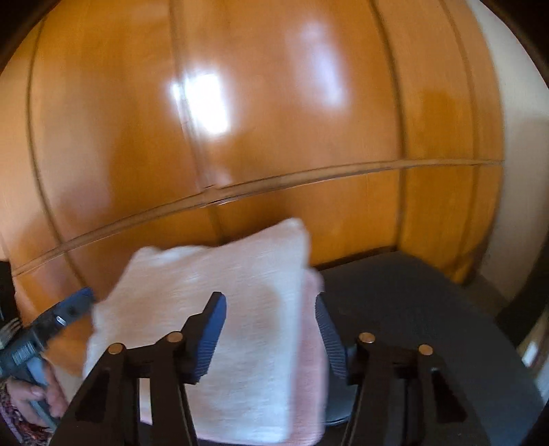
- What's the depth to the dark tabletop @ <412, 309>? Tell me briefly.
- The depth at the dark tabletop @ <412, 309> is 0.273 meters.
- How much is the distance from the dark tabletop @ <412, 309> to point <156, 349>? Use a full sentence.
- The Euclidean distance from the dark tabletop @ <412, 309> to point <156, 349> measures 0.350 meters.
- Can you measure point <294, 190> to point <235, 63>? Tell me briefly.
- From point <294, 190> to point <235, 63> it is 0.252 meters.
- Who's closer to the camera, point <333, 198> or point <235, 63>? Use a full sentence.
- Comparing how far point <333, 198> and point <235, 63> are from the camera, the nearer is point <235, 63>.
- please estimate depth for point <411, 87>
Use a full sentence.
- Relative to the camera, point <411, 87> sits at a depth of 0.294 meters.
